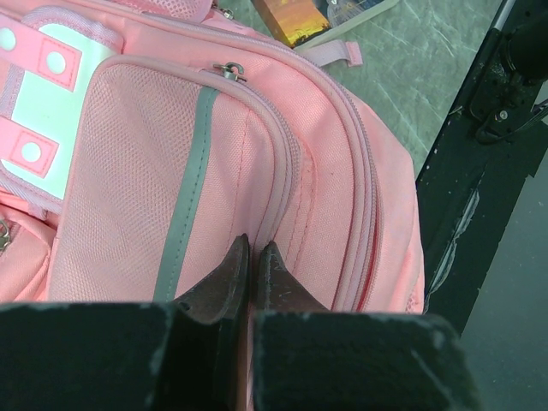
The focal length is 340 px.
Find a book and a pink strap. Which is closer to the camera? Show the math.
Book: pixel (303, 23), depth ≈ 32.0 cm
Pink strap: pixel (40, 55), depth ≈ 20.4 cm
Compare the depths: 20.4 < 32.0
Closer: pink strap
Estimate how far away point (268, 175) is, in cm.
15.0
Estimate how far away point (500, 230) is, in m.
0.37
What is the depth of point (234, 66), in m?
0.17
